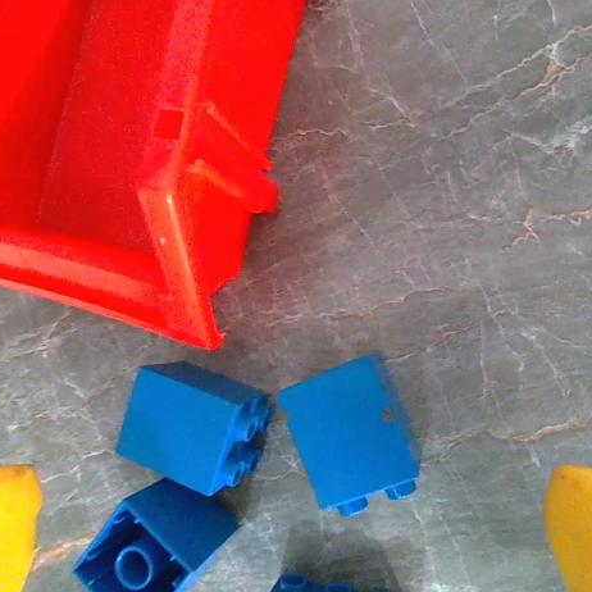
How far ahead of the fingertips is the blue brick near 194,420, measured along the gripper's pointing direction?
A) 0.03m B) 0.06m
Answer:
B
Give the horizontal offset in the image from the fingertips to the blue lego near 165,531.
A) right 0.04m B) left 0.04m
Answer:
B
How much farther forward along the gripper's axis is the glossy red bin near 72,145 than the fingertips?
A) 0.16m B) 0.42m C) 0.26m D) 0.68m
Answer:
A
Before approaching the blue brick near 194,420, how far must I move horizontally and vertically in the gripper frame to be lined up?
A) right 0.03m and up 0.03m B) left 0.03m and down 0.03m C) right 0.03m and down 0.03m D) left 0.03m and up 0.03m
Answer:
B
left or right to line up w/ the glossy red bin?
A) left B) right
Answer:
A
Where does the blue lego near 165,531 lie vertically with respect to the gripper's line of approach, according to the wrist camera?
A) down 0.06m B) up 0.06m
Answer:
A
